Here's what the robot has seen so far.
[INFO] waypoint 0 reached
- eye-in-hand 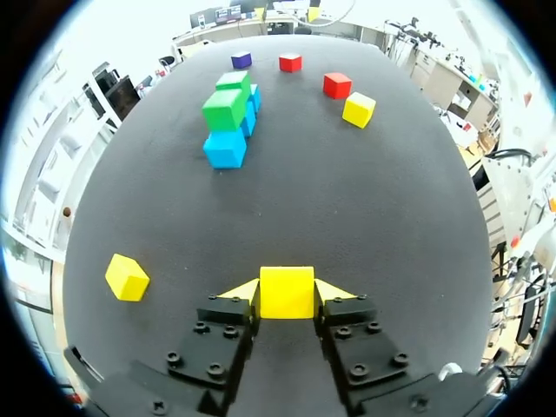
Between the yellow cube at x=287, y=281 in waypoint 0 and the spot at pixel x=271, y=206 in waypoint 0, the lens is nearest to the yellow cube at x=287, y=281 in waypoint 0.
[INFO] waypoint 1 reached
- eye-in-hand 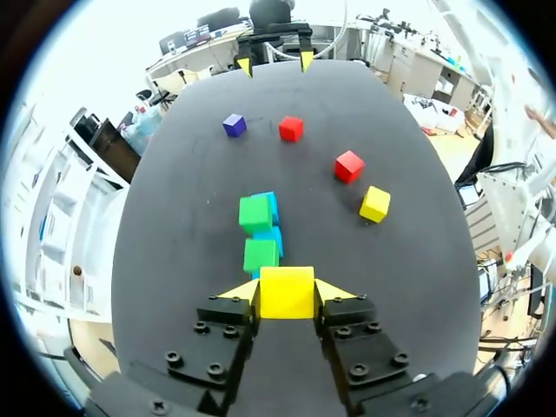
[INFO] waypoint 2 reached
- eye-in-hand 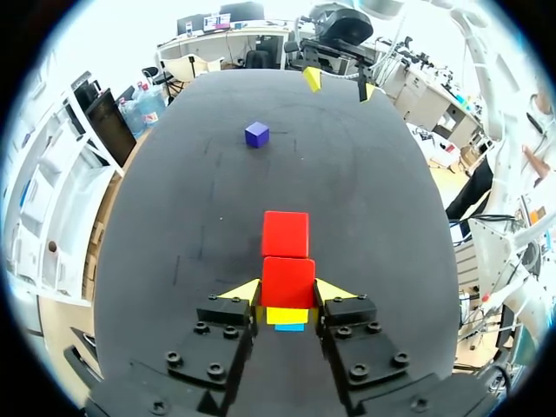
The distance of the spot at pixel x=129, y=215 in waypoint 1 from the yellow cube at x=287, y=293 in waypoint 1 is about 38 centimetres.
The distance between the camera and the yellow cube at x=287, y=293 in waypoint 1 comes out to 9 centimetres.
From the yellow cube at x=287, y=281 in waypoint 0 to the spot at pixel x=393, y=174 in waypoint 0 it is 15 centimetres.
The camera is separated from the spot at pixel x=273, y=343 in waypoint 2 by 18 centimetres.
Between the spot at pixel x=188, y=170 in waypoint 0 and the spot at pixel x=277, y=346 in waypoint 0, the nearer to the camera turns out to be the spot at pixel x=277, y=346 in waypoint 0.
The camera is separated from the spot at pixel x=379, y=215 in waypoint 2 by 27 centimetres.
